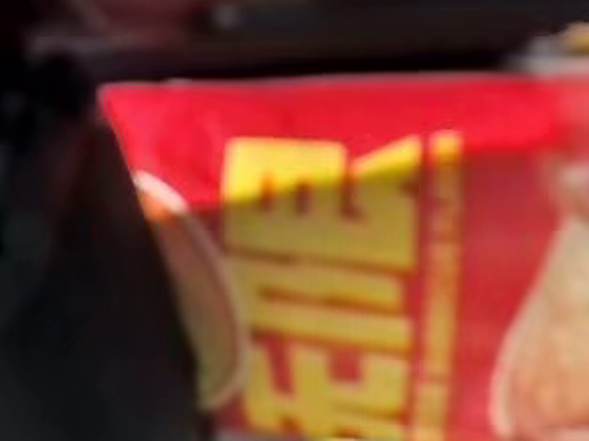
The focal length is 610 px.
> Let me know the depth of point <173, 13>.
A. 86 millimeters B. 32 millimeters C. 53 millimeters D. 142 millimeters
C
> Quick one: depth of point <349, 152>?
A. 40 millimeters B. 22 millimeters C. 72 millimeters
C
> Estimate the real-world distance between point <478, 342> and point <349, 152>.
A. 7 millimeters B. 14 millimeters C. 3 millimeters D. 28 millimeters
D
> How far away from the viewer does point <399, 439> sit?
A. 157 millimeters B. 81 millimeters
B
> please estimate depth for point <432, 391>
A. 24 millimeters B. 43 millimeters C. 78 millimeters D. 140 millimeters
C
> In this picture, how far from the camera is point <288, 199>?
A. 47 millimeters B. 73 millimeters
B
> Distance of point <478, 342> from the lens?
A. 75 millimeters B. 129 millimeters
A
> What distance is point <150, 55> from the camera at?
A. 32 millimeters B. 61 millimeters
B
